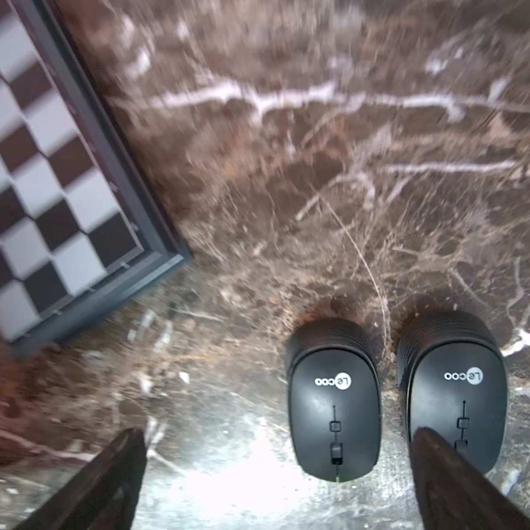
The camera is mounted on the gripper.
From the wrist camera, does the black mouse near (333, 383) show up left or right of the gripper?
right
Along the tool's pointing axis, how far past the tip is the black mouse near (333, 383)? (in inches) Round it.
3 inches
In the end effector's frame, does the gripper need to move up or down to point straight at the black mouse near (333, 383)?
down
